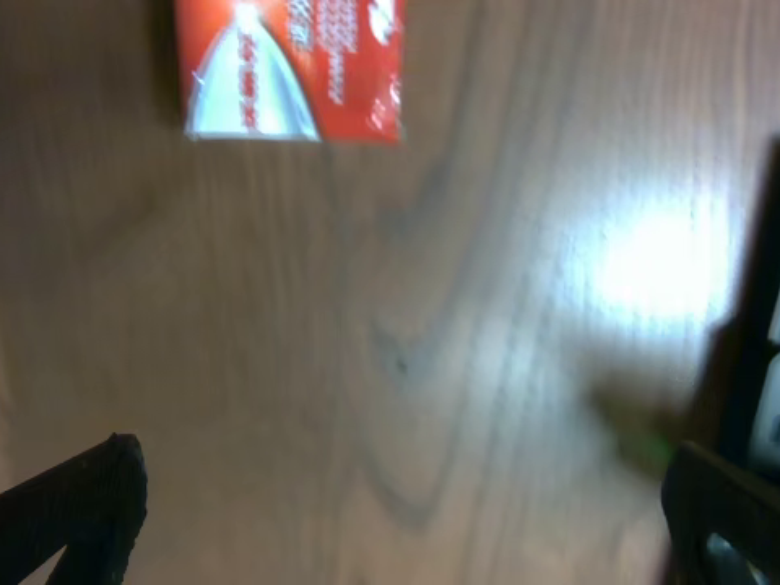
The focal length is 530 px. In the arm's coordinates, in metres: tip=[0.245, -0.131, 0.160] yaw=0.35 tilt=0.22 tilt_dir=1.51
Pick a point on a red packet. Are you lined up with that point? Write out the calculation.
Red packet: pixel (290, 62)
Spot straight below the gripper: (373, 282)
Gap right in the image ≈ -0.033 m
Gap up in the image ≈ 0.095 m
Image right, in the arm's axes = (cos(yaw), sin(yaw)) = (cos(0.35), sin(0.35)) = (0.939, 0.343)
Image up, in the arm's axes = (-sin(yaw), cos(yaw)) = (-0.343, 0.939)
Move = gap right · image right + gap up · image up = -0.033 · (0.939, 0.343) + 0.095 · (-0.343, 0.939) = (-0.064, 0.078) m
Goal = tip + move = (0.245, -0.131) + (-0.064, 0.078) = (0.181, -0.053) m
Distance to move = √((-0.064)² + 0.078²) = 0.101 m
Lined up (within 0.02 m)? 0.101 ≥ 0.02, so no
